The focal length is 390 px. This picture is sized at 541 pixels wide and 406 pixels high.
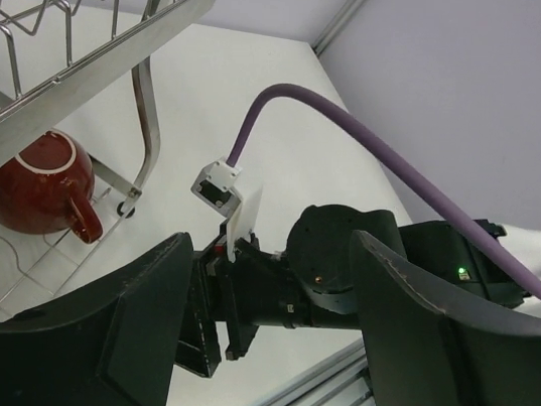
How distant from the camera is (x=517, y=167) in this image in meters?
0.774

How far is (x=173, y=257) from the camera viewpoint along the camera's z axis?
12.3cm

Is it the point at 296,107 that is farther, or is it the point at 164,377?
the point at 296,107

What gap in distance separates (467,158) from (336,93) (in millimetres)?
356

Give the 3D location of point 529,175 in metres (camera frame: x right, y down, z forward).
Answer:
(0.503, -0.053, 0.760)

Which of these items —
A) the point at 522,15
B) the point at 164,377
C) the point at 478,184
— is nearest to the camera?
the point at 164,377

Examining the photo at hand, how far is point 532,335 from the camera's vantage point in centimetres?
4.5

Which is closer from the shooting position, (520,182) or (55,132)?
(55,132)

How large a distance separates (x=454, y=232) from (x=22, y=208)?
0.390m

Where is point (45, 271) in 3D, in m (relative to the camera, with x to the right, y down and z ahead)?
(-0.261, 0.079, 0.453)

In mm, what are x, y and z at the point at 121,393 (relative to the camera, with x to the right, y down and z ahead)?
(-32, 40, 83)

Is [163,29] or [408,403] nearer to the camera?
[408,403]

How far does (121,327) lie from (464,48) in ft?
3.017

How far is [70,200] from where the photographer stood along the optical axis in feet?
1.290

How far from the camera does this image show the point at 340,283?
22.0cm

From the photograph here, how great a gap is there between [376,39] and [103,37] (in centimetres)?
63.7

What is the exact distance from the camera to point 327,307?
23.8 cm

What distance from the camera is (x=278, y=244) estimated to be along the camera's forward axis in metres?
0.657

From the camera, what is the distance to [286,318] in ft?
0.963

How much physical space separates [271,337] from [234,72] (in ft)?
1.760

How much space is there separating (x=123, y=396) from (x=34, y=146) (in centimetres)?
36.7

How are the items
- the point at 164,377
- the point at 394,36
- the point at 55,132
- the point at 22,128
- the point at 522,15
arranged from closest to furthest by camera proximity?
the point at 164,377 → the point at 22,128 → the point at 55,132 → the point at 522,15 → the point at 394,36

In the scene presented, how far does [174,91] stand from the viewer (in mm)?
700
